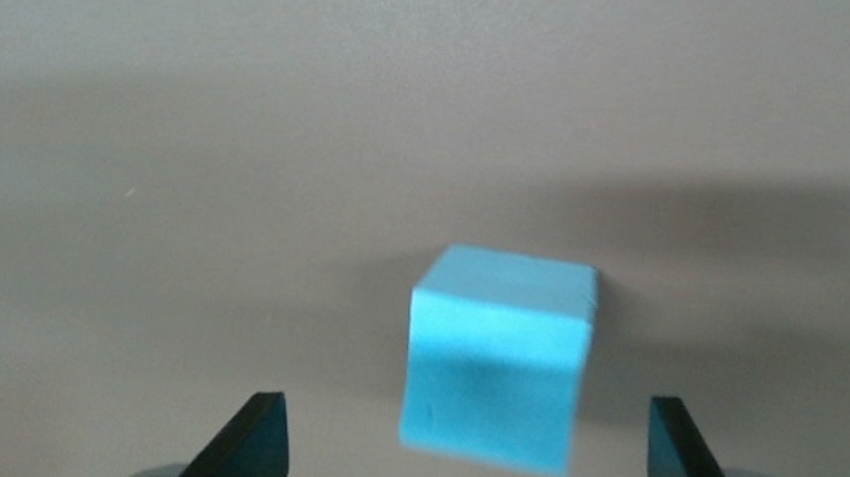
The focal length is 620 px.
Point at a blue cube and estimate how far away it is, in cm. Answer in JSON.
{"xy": [501, 319], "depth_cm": 20.8}
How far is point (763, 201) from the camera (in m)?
0.25
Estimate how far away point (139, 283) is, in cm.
29.8
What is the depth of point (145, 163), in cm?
28.6
